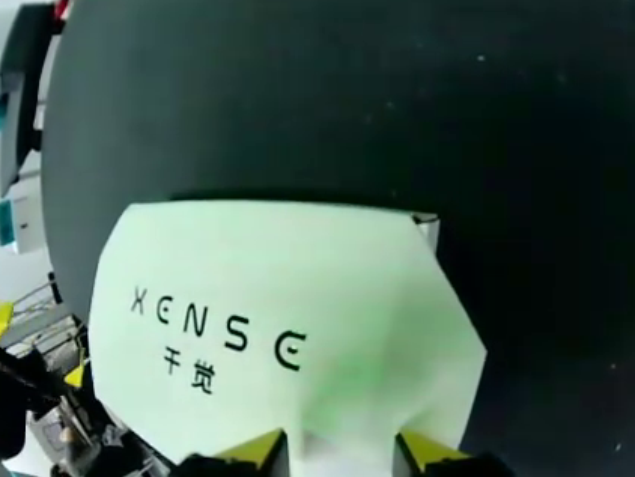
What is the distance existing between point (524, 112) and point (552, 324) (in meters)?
0.101

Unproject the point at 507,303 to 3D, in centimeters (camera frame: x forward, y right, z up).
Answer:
(12.8, 9.1, -2.7)

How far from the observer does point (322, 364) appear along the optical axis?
0.380ft

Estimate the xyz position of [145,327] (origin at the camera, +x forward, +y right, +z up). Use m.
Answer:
(0.171, -0.109, -0.049)

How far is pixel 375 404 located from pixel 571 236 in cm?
11.5

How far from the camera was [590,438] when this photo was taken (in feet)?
0.336

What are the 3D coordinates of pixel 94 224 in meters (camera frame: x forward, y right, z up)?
(0.324, -0.278, 0.035)

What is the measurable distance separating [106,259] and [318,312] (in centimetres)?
19.7

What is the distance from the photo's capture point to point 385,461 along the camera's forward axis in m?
0.098

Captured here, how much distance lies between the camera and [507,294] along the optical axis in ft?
0.420

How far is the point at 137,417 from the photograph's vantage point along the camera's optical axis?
16.6 centimetres

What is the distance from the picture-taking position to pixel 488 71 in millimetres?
118

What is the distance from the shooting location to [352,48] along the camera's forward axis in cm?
14.7

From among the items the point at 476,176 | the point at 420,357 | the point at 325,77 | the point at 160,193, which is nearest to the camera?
the point at 420,357

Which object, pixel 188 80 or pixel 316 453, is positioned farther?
pixel 188 80

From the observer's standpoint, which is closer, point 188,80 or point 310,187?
point 310,187

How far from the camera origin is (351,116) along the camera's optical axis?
0.507ft

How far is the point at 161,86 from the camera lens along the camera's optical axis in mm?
224

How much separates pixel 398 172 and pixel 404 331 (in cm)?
7.8

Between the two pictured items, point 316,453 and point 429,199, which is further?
point 429,199

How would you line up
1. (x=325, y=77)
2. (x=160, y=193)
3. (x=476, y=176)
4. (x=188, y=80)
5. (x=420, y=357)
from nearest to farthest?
1. (x=420, y=357)
2. (x=476, y=176)
3. (x=325, y=77)
4. (x=188, y=80)
5. (x=160, y=193)

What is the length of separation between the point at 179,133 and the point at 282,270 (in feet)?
0.517

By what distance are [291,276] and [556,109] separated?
14.4cm
